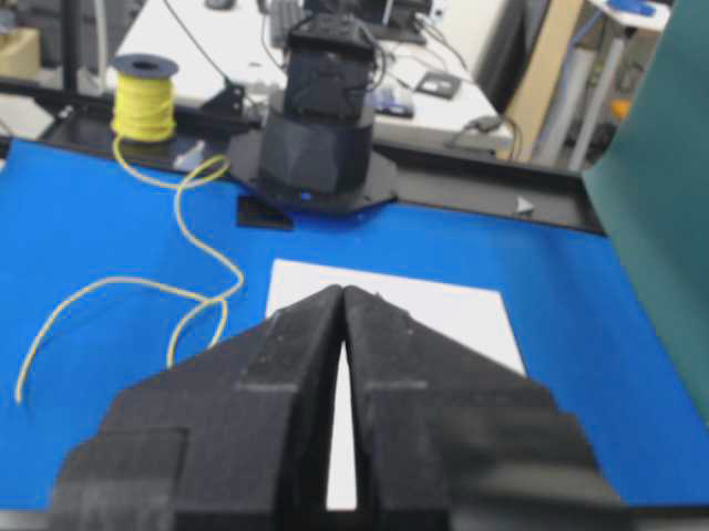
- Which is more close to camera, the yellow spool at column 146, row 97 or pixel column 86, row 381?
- Pixel column 86, row 381.
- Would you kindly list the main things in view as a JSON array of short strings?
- ["dark gripper fingers", "blue tabletop covering", "white sheet", "yellow spool of cord", "loose yellow cord", "black robot base", "black metal rail", "white table with cables and devices", "teal surface at the right edge"]
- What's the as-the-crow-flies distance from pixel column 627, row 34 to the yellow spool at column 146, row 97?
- 91.9 inches.
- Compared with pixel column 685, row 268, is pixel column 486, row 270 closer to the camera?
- No.
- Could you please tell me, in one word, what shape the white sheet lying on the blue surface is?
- Rectangular
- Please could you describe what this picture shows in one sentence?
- Dark gripper fingers reach over a blue tabletop with a white sheet and a loose yellow cord on it, with a black robot base and a cluttered white table behind.
